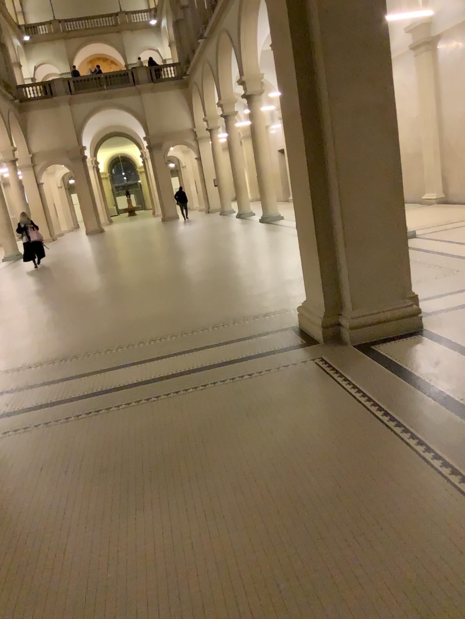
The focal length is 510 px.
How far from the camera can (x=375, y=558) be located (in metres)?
2.11

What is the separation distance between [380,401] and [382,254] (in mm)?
1630

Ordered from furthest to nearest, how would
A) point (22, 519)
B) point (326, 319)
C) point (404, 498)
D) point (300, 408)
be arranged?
1. point (326, 319)
2. point (300, 408)
3. point (22, 519)
4. point (404, 498)

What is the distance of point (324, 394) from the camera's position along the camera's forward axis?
3.73m

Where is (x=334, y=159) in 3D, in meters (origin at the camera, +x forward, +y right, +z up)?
(4.39, 0.88, 1.22)

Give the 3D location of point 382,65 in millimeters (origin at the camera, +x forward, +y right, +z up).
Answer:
(4293, 1263, 1985)

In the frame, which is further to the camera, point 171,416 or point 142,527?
point 171,416

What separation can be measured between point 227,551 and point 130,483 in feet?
2.93

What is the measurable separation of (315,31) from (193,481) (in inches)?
139

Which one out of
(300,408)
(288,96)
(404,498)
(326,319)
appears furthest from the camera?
(326,319)

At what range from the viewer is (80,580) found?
228 centimetres

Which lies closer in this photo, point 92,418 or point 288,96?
point 92,418

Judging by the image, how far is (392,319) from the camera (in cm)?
468

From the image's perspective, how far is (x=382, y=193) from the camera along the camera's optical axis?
14.8 feet

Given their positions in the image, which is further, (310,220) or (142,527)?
(310,220)

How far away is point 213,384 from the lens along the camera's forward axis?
4301 mm

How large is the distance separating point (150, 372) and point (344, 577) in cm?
300

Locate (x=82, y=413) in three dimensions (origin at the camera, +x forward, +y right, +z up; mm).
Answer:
(4125, -1195, -890)

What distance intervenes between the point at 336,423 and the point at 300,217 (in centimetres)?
212

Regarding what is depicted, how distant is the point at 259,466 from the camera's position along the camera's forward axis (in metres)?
2.95

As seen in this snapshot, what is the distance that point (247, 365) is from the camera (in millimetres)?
4578

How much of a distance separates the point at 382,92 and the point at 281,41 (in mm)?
971

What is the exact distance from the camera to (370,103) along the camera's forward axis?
431 centimetres
